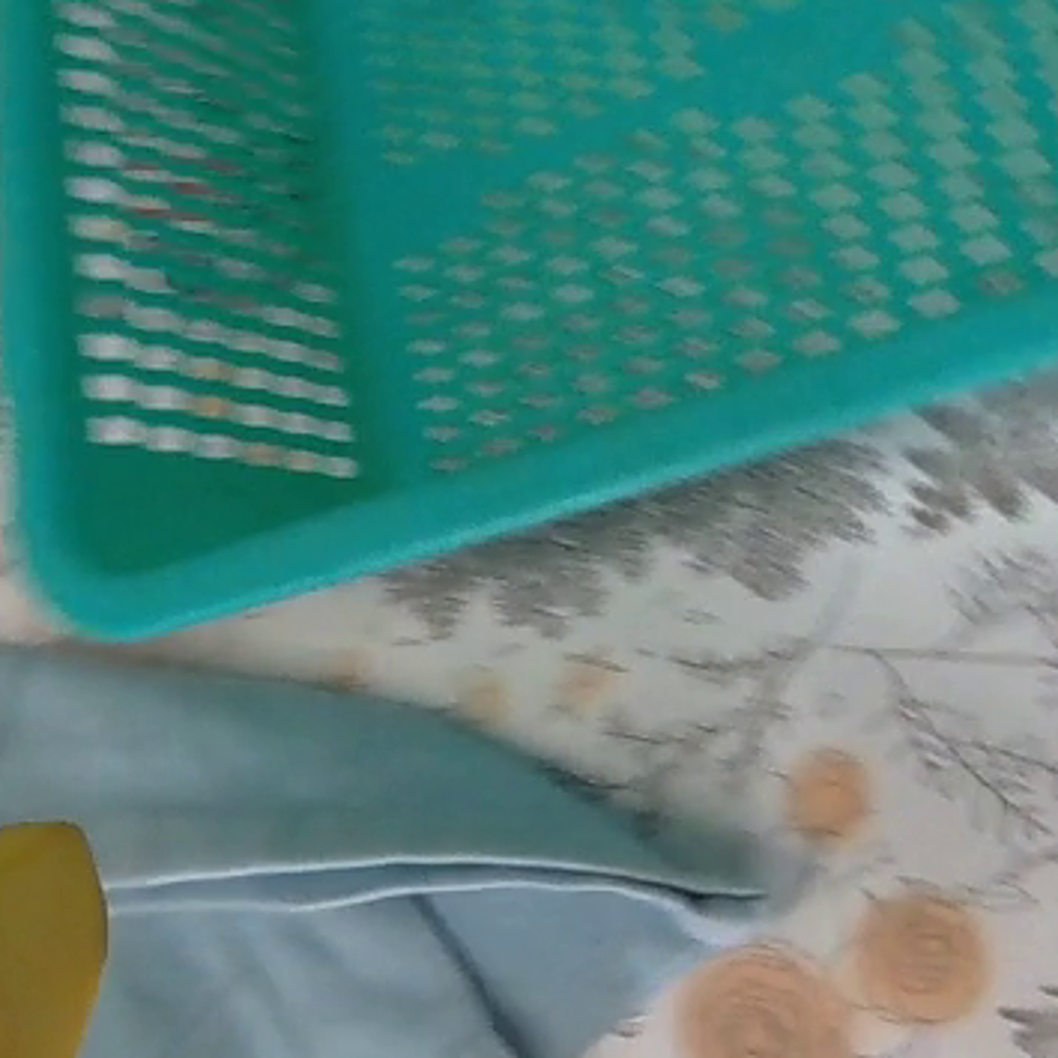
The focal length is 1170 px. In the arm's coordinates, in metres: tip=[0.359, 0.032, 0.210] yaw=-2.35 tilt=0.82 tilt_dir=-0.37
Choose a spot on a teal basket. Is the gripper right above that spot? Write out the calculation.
Teal basket: at (533, 118)
Going straight down, the gripper lands at: (934, 812)
Error right in the picture ≈ -0.091 m
Error up in the picture ≈ 0.195 m
Picture right, in the arm's axes = (cos(yaw), sin(yaw)) = (cos(-2.35), sin(-2.35)) = (-0.703, -0.711)
Picture up, in the arm's axes = (-sin(yaw), cos(yaw)) = (0.711, -0.703)
Move = error right * picture right + error up * picture up = -0.091 * (-0.703, -0.711) + 0.195 * (0.711, -0.703) = (0.203, -0.072) m
New position = tip + move = (0.359, 0.032) + (0.203, -0.072) = (0.562, -0.040) m
Distance to move = sqrt(0.203^2 + (-0.072)^2) = 0.215 m
Lined up (within 0.02 m)? 0.215 >= 0.02, so no
